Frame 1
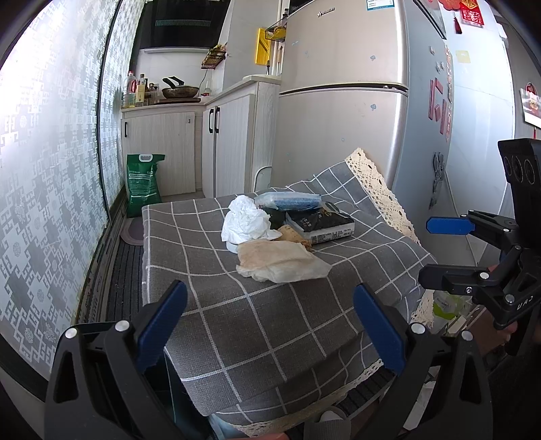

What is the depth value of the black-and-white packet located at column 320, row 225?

about 22.6 centimeters

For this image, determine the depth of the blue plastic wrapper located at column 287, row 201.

about 23.5 centimeters

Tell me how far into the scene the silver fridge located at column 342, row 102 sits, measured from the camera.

about 33.5 centimeters

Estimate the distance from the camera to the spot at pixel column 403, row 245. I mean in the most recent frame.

about 20.4 centimeters

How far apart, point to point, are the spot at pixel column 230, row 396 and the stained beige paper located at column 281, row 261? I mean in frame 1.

about 9.9 centimeters

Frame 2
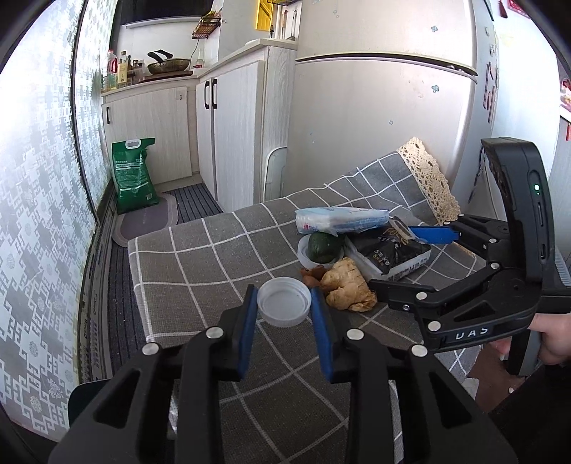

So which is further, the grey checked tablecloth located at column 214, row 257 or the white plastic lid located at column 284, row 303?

the grey checked tablecloth

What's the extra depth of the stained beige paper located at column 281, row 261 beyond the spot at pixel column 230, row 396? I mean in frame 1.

about 5.2 centimeters

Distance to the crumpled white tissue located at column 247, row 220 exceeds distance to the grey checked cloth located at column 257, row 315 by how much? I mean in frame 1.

about 6.6 centimeters

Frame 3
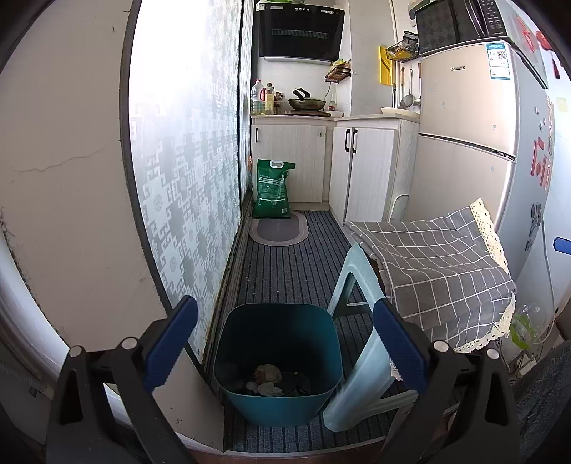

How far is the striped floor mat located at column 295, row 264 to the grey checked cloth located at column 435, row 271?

about 82.8 centimeters

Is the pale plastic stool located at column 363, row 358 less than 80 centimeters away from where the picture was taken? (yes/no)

yes

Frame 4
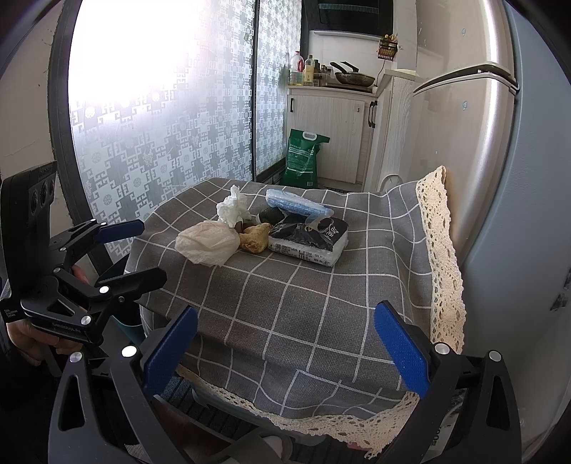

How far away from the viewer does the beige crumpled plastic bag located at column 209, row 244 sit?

about 18.6 centimeters

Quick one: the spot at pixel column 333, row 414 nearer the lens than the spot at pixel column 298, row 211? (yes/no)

yes

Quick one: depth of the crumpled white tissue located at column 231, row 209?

about 23.2 centimeters

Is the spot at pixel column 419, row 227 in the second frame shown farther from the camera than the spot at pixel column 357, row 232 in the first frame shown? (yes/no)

no

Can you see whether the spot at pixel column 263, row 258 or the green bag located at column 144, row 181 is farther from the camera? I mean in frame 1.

the green bag located at column 144, row 181

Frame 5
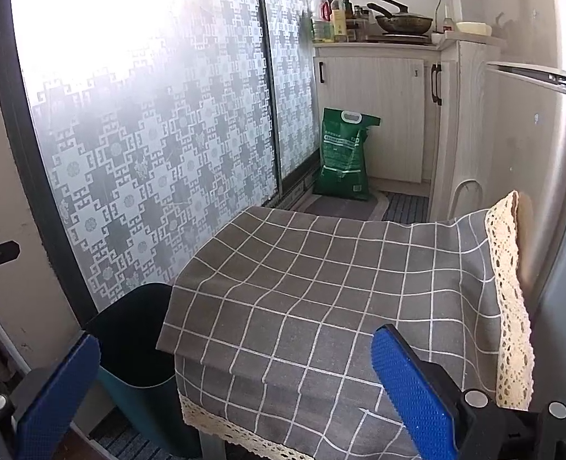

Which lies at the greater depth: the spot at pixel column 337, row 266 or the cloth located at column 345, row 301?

the spot at pixel column 337, row 266

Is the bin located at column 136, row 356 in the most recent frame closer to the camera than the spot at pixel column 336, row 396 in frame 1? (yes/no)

no

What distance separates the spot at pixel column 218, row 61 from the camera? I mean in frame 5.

about 86.1 centimeters

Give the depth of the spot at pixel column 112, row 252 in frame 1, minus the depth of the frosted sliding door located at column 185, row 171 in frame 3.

35.5 centimeters

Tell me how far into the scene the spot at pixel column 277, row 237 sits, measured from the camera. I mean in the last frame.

about 43.0 centimeters

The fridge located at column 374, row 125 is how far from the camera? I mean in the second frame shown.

about 29.2 centimeters

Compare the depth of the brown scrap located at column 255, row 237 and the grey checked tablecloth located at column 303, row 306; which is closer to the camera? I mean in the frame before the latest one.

the grey checked tablecloth

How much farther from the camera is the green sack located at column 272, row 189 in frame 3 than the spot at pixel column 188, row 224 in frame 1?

126.3 centimeters

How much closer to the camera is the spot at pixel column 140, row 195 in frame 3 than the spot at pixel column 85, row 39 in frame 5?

22.6 centimeters

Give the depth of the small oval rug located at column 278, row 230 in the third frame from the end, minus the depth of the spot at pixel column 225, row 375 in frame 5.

111.0 centimeters

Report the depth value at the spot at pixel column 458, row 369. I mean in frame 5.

about 22.3 centimeters

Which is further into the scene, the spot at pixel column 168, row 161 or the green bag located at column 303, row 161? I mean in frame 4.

the green bag located at column 303, row 161

